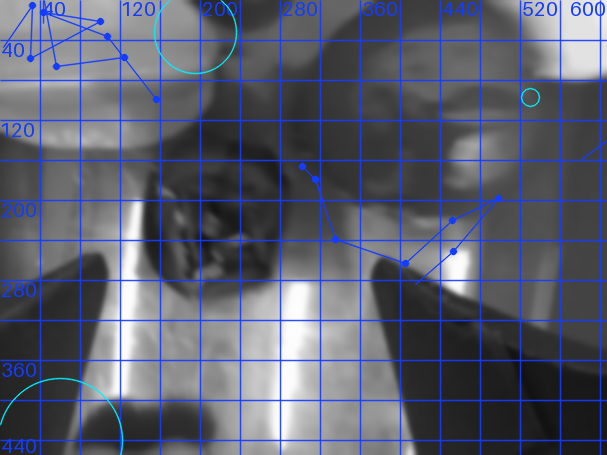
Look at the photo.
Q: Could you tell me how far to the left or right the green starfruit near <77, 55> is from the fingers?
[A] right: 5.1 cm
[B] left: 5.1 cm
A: [B]
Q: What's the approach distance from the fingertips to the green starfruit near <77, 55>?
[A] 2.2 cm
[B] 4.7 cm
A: [B]
